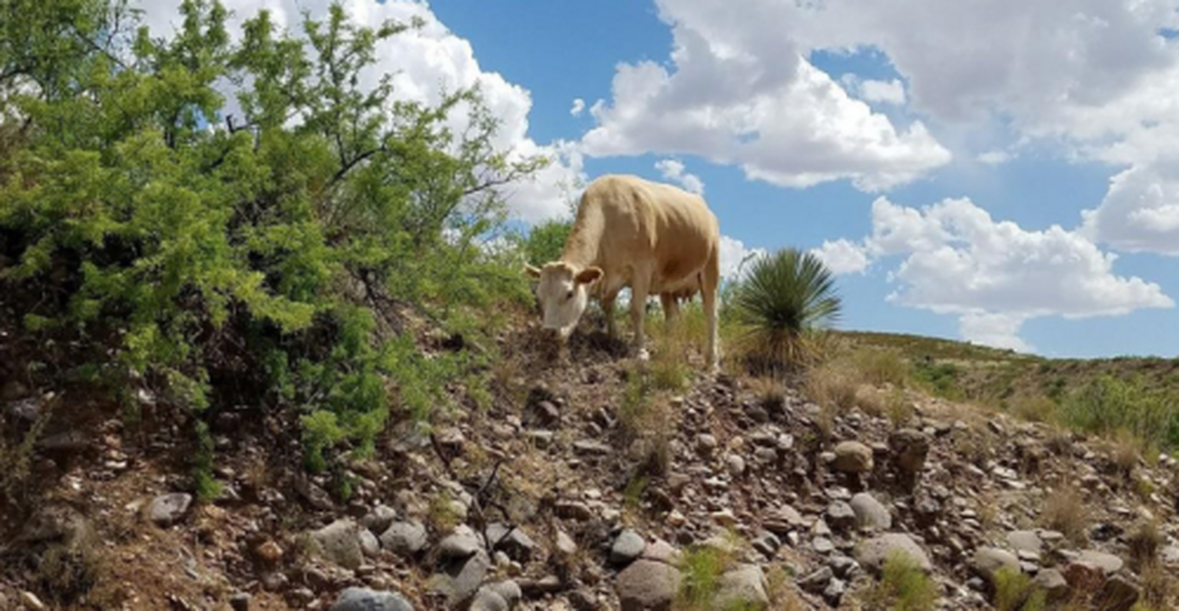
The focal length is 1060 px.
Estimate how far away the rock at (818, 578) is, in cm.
928.9
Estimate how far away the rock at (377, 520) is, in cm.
751.6
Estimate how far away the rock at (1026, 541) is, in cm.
1127.3
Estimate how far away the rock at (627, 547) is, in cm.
843.8
